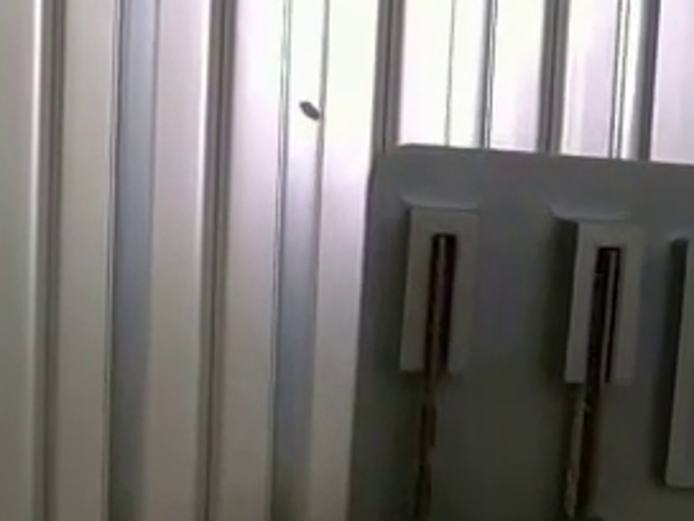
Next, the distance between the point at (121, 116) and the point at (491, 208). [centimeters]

about 9.1 centimeters

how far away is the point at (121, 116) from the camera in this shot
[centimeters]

about 24.5 centimeters

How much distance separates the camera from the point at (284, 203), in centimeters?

about 24.5 centimeters

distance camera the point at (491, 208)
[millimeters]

about 236 millimeters

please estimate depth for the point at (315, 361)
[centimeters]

about 24.6 centimeters

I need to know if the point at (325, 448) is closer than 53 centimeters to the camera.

yes

